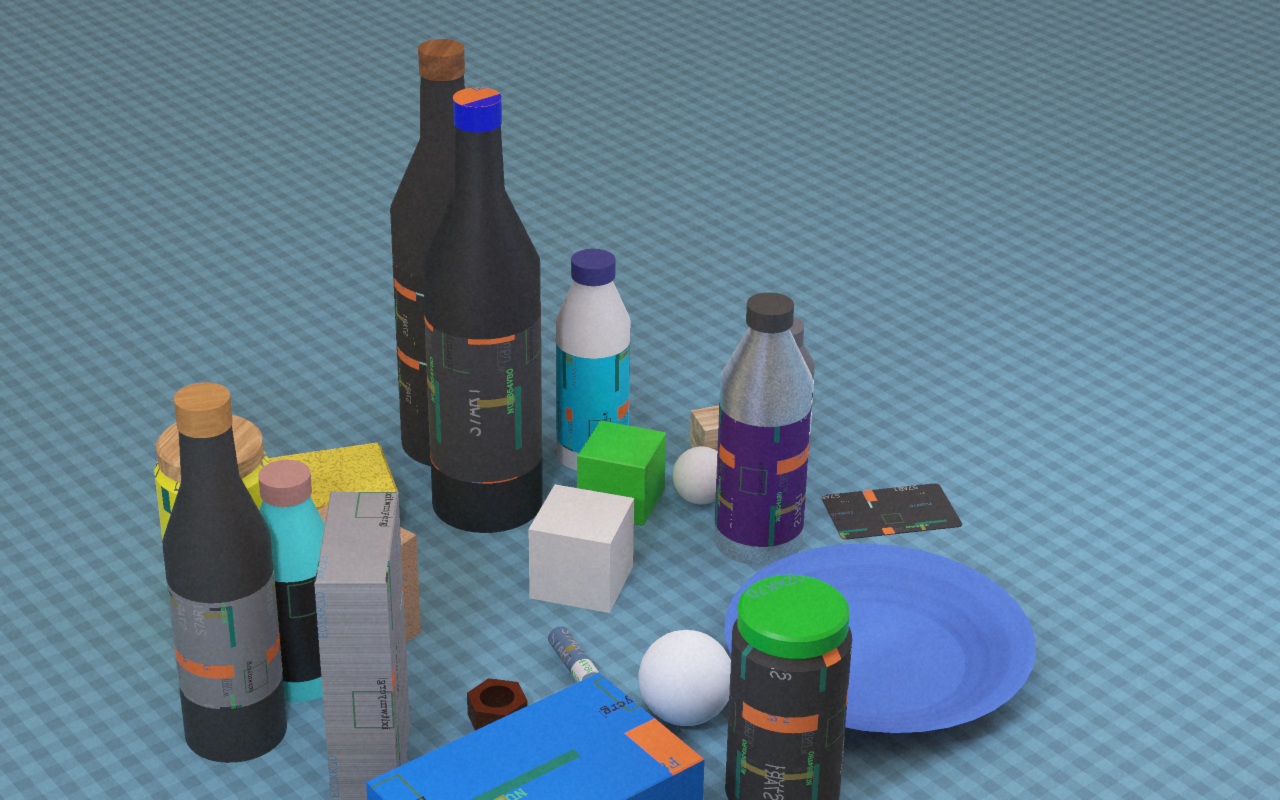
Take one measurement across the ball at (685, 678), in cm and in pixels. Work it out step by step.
Actual size ≈ 5.5 cm
Edges: (685, 630), (685, 725)
Size in the image = 725 − 630 = 95 px
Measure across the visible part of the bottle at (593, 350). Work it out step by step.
Actual size ≈ 12.9 cm
Edges: (593, 249), (593, 431)
Size in the image = 431 − 249 = 182 px
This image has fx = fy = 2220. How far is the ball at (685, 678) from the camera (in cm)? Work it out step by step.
Distance = focal length × actual size / size in the image = 2220 × 5.5 / 95 = 128.5 cm
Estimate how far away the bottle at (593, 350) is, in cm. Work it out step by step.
Distance = focal length × actual size / size in the image = 2220 × 12.9 / 182 = 157.4 cm
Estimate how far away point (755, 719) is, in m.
1.212
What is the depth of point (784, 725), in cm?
120.6
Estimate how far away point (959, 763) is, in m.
1.302
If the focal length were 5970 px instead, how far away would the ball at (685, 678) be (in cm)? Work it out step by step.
Distance = focal length × actual size / size in the image = 5970 × 5.5 / 95 = 345.6 cm
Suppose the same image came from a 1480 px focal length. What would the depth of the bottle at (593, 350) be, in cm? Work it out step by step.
Distance = focal length × actual size / size in the image = 1480 × 12.9 / 182 = 104.9 cm
